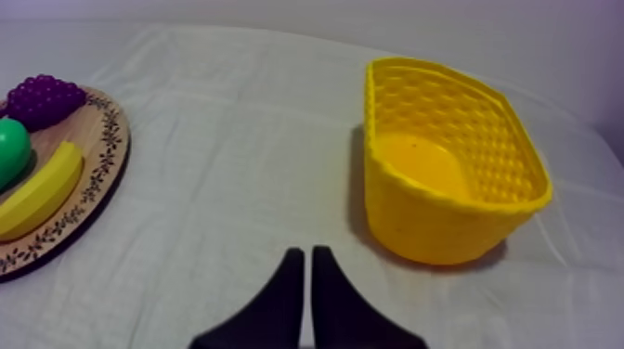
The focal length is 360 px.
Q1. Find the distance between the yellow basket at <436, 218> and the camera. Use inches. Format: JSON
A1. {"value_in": 10}

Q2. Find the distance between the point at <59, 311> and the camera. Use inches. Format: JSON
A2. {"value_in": 8}

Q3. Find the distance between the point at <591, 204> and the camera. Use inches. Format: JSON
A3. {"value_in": 17}

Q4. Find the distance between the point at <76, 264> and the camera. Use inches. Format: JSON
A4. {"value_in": 10}

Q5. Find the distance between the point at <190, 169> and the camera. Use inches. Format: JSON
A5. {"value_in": 14}

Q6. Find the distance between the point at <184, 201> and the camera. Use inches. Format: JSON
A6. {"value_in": 13}

